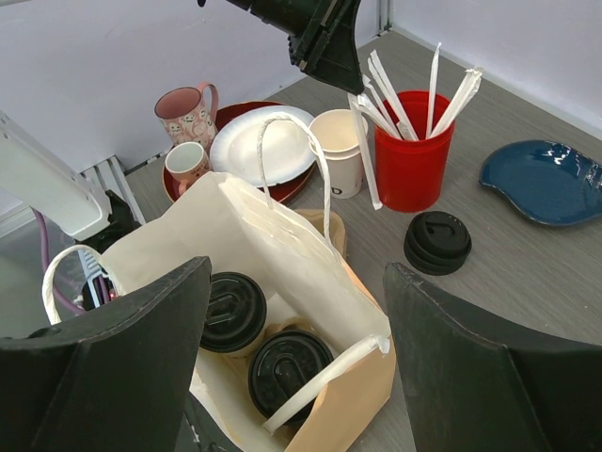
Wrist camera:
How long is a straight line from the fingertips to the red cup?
roughly 39.4 centimetres
